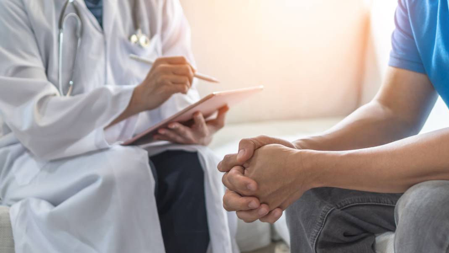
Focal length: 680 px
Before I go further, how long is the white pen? 14.5cm
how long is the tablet 22.9cm
